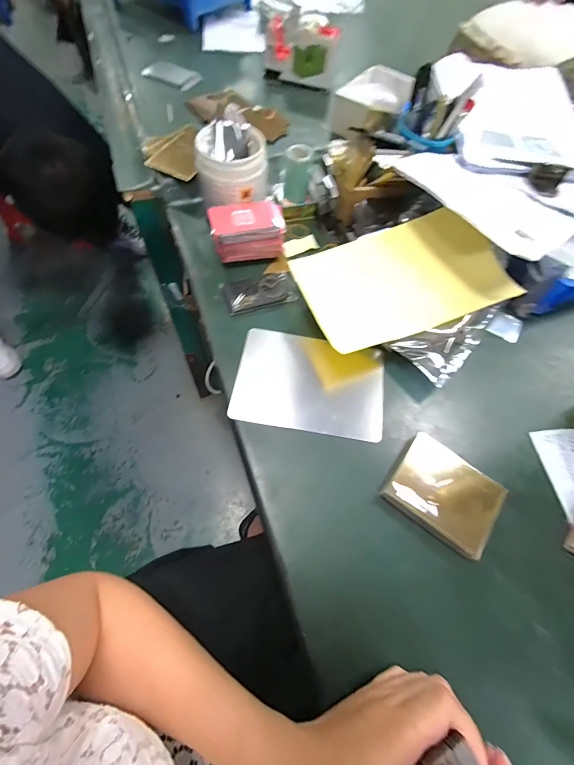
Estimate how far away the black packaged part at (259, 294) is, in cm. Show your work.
Edges: (225, 300), (294, 285)
Real size ≈ 9.8 cm
Apparent size = √((294 − 225)² + (300 − 285)²) = 71 px
Focal length ≈ 330 px
Distance from the camera = focal length × real size / apparent size = 330 × 9.8 / 71 = 45.5 cm
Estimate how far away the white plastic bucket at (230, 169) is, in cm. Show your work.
Edges: (222, 119), (222, 206)
Real size ≈ 12.3 cm
Apparent size = 206 − 119 = 87 px
Distance from the camera = focal length × real size / apparent size = 330 × 12.3 / 87 = 46.7 cm
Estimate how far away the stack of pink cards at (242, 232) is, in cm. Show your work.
Edges: (210, 230), (286, 230)
Real size ≈ 10.7 cm
Apparent size = 286 − 210 = 76 px
Distance from the camera = focal length × real size / apparent size = 330 × 10.7 / 76 = 46.5 cm
